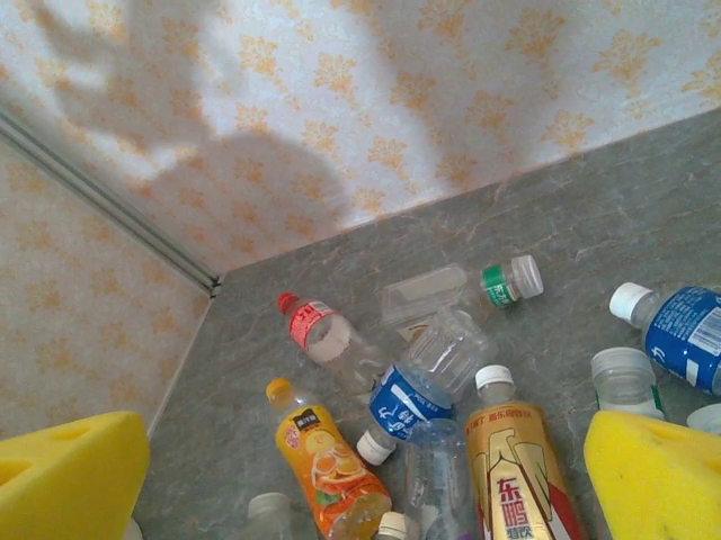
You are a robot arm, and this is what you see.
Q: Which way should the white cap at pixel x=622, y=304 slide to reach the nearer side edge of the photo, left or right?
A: Right.
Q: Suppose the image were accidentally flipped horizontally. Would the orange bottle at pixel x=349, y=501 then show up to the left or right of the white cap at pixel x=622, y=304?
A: Right.
